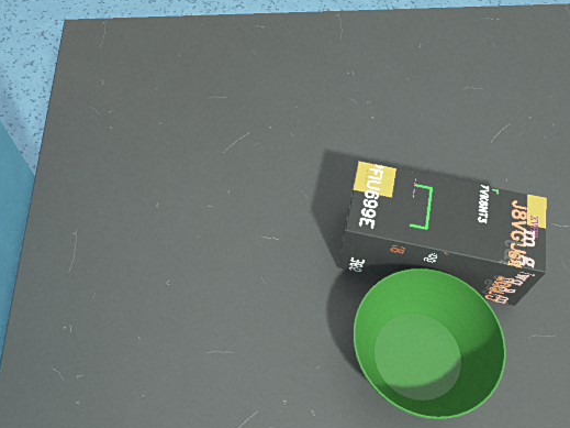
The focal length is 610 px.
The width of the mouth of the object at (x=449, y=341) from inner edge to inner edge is 11 centimetres.
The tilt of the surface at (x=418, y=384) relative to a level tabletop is 0 deg.
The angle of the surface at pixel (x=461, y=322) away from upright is 33 deg.
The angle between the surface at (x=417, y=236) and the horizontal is 0 deg.
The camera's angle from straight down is 29 deg.
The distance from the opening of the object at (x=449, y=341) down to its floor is 4 centimetres.
